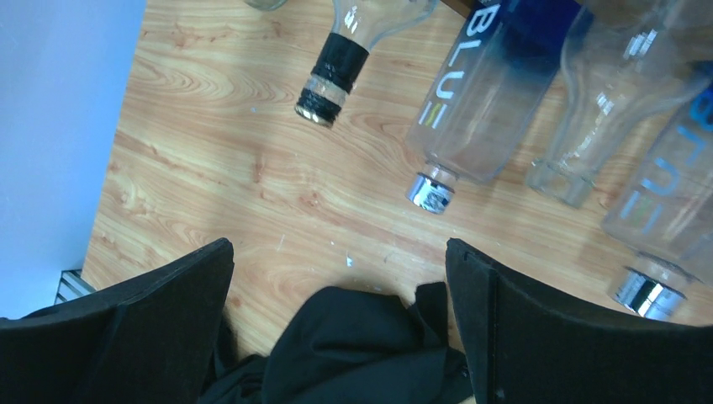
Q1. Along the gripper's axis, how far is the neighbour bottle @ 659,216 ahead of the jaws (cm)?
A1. About 5.3 cm.

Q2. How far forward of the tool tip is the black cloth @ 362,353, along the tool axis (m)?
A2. About 0.027 m.

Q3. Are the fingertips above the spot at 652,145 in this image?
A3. No.

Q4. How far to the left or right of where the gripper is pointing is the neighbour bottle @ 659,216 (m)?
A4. 0.193 m to the right.

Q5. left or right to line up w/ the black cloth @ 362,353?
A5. Right.

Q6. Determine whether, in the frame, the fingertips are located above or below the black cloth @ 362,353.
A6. Above.

